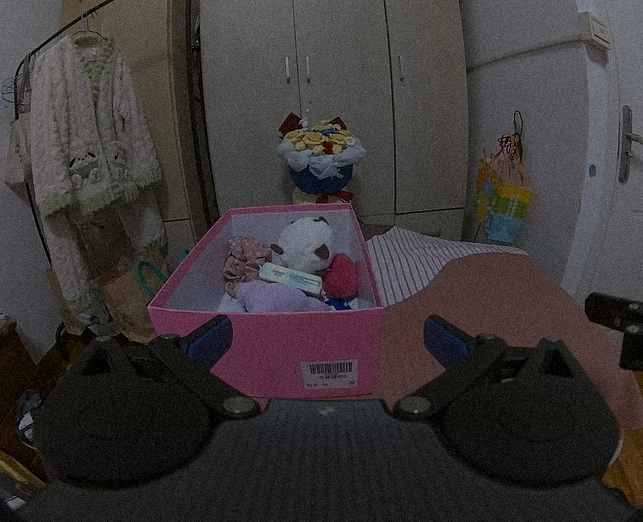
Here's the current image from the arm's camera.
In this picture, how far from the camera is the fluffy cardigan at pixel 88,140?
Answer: 0.688 m
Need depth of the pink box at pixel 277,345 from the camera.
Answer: 0.233 m
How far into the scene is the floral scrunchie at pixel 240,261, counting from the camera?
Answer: 0.441 m
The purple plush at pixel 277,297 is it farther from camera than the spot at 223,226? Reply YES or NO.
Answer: NO
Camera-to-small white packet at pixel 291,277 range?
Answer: 0.366 m
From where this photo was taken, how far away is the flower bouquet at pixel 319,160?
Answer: 0.808 m
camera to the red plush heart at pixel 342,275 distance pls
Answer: 0.389 m
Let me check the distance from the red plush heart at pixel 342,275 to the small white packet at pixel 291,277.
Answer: 0.068 m
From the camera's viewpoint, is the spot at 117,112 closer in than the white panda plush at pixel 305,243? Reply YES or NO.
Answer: NO
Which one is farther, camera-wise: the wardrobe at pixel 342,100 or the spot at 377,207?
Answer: the spot at 377,207
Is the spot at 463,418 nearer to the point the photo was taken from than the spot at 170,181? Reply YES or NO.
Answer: YES
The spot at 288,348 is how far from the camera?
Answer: 0.234 m
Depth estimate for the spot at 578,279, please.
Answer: 0.641 m
